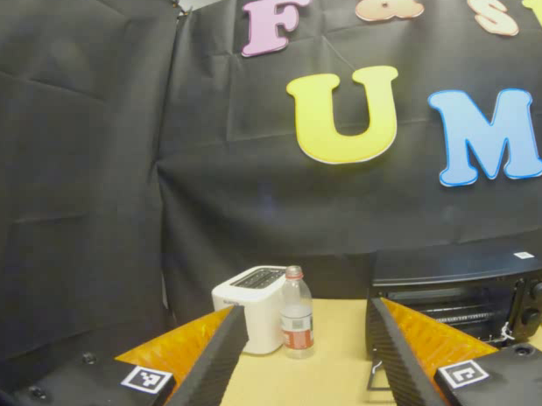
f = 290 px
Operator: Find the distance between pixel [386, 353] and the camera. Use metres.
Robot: 0.104 metres
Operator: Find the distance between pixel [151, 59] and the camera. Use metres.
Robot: 0.935 metres
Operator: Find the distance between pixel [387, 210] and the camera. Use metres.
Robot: 0.754 metres
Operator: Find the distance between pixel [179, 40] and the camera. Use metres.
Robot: 1.041 metres
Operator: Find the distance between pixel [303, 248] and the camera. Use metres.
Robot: 0.852 metres
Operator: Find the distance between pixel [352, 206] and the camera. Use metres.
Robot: 0.788 metres
